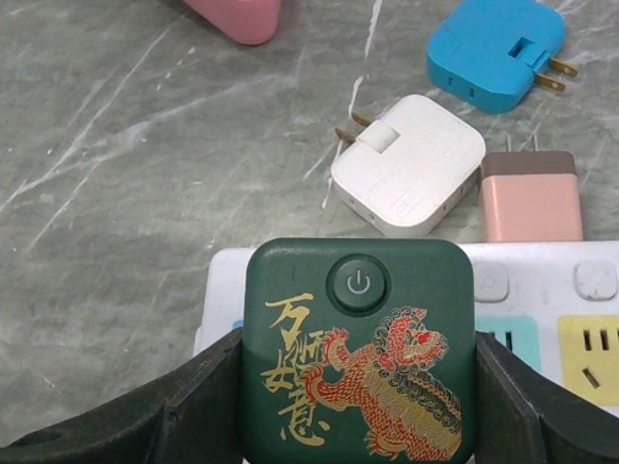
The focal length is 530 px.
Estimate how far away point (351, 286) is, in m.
0.127
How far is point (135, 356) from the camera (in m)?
0.240
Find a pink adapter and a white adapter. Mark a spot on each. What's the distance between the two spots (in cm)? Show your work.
Pink adapter: at (241, 15), depth ~ 28.2 cm
White adapter: at (404, 170), depth ~ 24.8 cm
Difference across the image ~ 12.4 cm
Depth difference = 28.2 - 24.8 = 3.4 cm
Distance = sqrt(difference across the image**2 + depth difference**2) = sqrt(12.4**2 + 3.4**2) = 12.9 cm
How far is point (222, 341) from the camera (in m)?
0.137
